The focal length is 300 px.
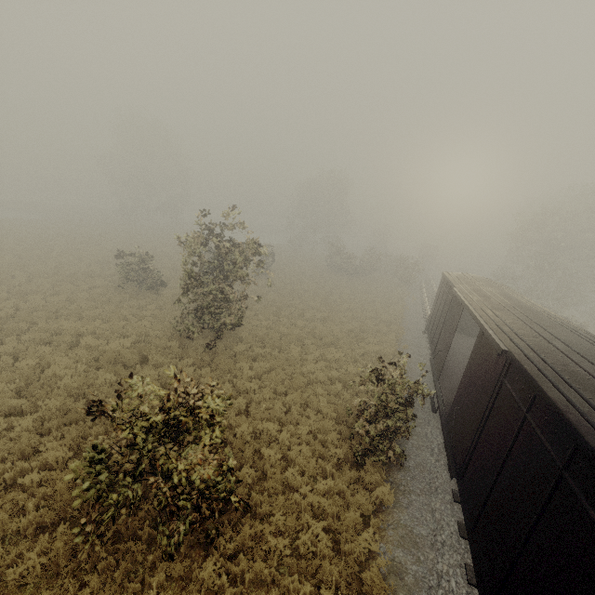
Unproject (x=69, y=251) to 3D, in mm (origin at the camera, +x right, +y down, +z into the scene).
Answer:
(-20223, -4077, 26359)

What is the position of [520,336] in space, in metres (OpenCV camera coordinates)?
(5.36, 0.93, 7.17)

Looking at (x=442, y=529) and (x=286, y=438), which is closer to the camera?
(x=442, y=529)

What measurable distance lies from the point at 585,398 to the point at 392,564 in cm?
537

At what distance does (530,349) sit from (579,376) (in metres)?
1.26

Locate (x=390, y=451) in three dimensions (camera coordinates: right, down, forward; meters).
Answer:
(2.82, 4.69, 9.07)

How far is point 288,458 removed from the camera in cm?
934

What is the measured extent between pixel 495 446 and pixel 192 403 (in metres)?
6.07

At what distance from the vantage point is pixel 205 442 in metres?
6.04

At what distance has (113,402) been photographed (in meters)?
6.09

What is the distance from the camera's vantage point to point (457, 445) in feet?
26.0

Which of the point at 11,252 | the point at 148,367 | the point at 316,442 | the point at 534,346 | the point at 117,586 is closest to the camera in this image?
the point at 117,586

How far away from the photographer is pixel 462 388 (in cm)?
883

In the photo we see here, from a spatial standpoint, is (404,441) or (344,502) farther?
(404,441)

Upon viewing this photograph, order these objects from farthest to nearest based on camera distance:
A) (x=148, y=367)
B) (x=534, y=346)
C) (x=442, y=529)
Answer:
(x=148, y=367)
(x=442, y=529)
(x=534, y=346)

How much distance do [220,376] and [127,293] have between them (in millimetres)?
10950

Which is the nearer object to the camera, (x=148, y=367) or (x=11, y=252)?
(x=148, y=367)

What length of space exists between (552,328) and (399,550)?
22.4ft

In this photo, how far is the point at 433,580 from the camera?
20.9ft

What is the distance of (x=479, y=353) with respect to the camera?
8.22m
